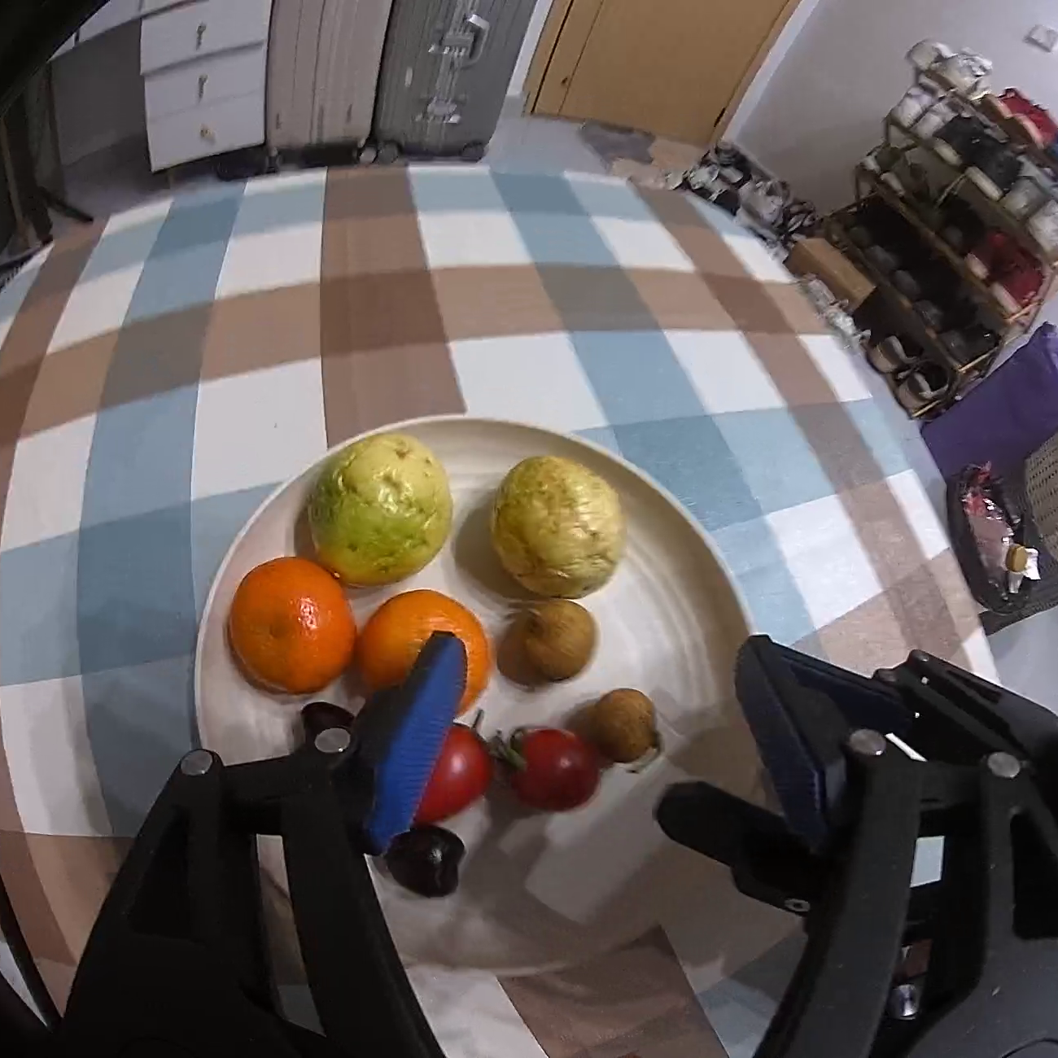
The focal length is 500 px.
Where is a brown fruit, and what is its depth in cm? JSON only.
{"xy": [561, 633], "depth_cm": 18.5}
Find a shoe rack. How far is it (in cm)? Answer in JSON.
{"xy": [949, 181], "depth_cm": 107.2}
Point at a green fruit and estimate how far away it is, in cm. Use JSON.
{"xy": [379, 509], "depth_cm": 16.1}
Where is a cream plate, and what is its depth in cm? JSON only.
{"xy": [552, 890], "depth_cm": 16.0}
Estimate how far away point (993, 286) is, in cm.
106.6
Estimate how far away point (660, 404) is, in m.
0.309
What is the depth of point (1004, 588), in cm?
68.3
